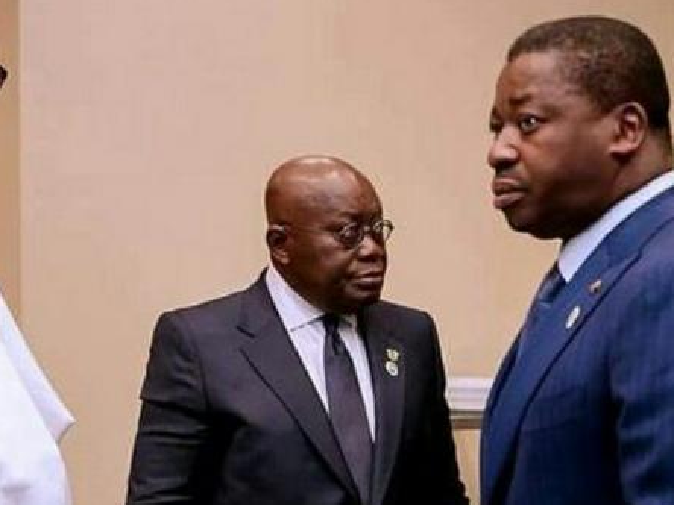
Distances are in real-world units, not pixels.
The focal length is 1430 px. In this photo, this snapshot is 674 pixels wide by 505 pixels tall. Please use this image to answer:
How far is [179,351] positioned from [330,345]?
27cm

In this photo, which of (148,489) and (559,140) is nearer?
(559,140)

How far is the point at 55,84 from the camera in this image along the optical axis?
3398 millimetres

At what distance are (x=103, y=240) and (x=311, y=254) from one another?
1.04 m

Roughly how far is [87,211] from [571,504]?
2103 mm

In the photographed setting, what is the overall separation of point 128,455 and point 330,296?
44.9 inches

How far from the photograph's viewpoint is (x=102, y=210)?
3438 millimetres

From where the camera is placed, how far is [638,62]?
63.0 inches

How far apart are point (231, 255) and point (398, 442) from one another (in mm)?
1128

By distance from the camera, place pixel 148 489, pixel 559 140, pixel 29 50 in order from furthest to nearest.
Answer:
pixel 29 50, pixel 148 489, pixel 559 140

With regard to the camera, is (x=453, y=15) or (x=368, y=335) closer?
(x=368, y=335)

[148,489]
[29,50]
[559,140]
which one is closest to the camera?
[559,140]

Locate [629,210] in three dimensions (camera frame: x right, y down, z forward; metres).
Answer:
(0.33, -0.05, 1.61)

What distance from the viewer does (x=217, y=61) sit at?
3493 mm

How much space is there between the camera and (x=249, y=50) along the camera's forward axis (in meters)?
3.51

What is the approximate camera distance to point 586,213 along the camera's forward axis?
64.2 inches

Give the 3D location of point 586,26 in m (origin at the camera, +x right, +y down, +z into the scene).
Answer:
(0.28, -0.25, 1.62)

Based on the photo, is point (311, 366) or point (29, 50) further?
point (29, 50)

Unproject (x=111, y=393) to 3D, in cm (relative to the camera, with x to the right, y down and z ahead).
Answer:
(-55, 34, 347)

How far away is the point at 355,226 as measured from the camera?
8.41 ft

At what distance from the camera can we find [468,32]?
3.67 m

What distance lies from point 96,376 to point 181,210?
0.45 metres

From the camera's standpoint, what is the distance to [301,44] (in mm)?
3547
